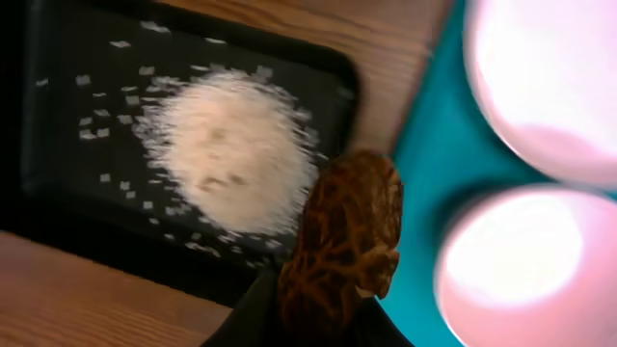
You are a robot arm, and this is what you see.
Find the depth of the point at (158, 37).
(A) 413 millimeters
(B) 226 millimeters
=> B
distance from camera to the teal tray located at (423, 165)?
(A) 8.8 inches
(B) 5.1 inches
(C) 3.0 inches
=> A
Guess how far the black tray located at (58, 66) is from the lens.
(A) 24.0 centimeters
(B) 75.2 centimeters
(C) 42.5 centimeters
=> A
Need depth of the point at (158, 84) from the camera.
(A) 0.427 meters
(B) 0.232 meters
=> B
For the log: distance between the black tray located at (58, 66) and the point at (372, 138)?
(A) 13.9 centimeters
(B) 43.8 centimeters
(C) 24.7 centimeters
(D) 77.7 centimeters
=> C
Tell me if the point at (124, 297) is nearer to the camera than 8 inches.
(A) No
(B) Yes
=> A
